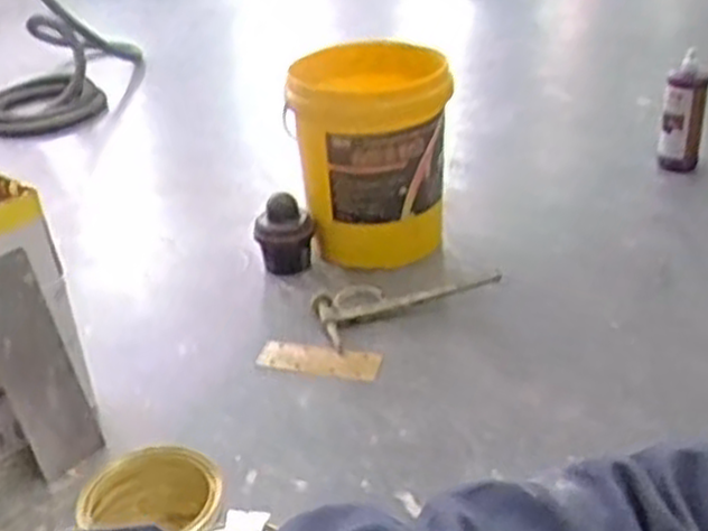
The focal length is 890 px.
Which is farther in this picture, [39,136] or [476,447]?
[39,136]

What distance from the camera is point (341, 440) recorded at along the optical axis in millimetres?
1262

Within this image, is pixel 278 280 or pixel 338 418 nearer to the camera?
pixel 338 418

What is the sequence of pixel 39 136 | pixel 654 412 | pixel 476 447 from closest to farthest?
pixel 476 447
pixel 654 412
pixel 39 136

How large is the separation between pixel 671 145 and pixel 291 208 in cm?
75.0

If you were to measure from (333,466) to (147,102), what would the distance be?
75.29 inches

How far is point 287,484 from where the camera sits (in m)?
1.189

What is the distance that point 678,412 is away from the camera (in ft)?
4.336

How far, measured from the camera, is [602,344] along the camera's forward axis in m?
1.385

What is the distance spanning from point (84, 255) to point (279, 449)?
0.676 metres

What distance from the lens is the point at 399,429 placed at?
1.269 metres

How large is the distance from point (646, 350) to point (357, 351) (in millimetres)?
440

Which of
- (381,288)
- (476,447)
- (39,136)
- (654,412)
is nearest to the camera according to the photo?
(476,447)

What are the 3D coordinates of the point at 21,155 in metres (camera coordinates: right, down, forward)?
(-1.013, -0.337, 2.662)

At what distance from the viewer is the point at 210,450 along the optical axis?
1256 mm

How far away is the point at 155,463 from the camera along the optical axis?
3.442 feet

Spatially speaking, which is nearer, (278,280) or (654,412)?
(654,412)

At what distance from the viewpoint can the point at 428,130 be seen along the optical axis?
1.580 m

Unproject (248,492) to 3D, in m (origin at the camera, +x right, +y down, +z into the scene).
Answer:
(-0.144, 0.310, 1.206)

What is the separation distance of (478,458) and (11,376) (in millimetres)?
645

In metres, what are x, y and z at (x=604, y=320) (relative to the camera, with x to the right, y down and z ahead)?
(0.396, 0.088, 1.429)

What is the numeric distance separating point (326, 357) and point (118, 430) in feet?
1.125

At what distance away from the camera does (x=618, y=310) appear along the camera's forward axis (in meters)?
1.439
